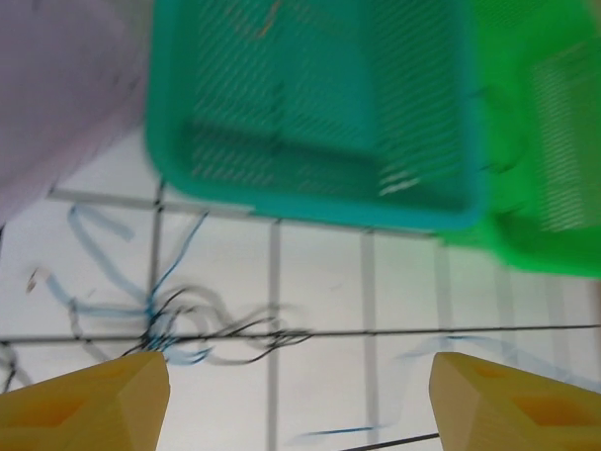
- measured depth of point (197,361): 295 millimeters.
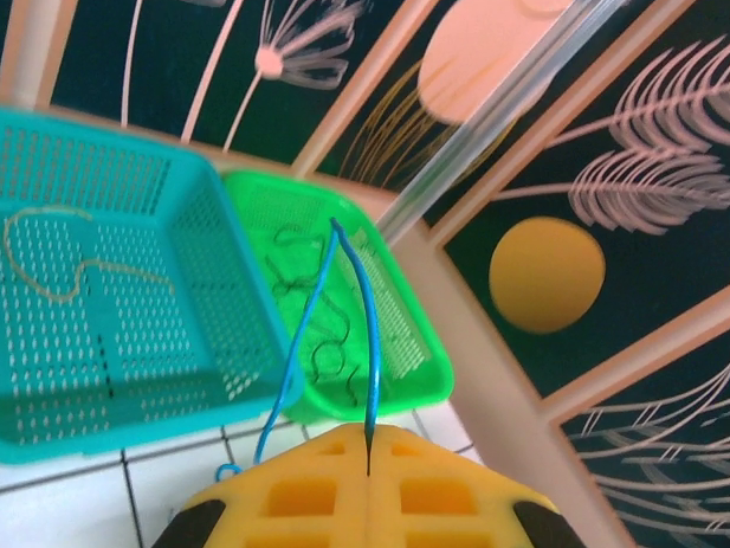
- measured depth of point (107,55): 459 millimeters.
